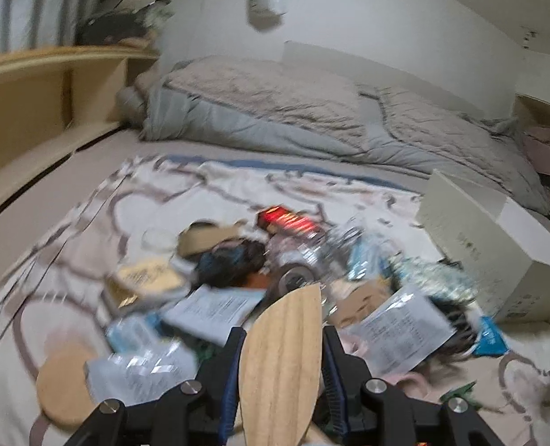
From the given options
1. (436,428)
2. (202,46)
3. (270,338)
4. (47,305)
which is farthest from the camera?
(202,46)

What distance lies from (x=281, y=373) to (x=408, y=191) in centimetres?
67.9

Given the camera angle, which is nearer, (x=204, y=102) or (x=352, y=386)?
(x=352, y=386)

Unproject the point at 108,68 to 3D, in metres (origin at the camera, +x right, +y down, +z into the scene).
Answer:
(-0.591, -0.589, 0.746)

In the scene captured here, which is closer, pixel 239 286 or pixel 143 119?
pixel 239 286

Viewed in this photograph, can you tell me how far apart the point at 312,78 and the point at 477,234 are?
87.4 centimetres

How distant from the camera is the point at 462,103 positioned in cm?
114.9

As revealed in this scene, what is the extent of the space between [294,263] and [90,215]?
29.2 centimetres

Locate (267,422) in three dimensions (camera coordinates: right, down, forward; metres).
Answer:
(-0.003, 0.063, 0.071)

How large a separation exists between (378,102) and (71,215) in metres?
1.200

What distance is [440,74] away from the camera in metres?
1.082

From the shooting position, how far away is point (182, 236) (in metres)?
0.300

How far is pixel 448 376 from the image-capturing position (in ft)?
0.670

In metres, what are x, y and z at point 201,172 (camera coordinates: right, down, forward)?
(-0.139, -0.099, 0.509)

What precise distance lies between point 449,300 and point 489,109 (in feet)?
5.252

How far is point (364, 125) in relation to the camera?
3.002ft

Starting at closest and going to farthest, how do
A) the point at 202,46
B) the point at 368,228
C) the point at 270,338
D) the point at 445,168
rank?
the point at 270,338 → the point at 368,228 → the point at 445,168 → the point at 202,46

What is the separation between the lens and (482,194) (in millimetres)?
508

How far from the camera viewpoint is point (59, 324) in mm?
185

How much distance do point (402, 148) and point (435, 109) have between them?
0.375 meters

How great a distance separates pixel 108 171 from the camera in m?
0.520

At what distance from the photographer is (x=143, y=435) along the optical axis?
0.179 feet

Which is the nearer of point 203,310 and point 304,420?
point 304,420
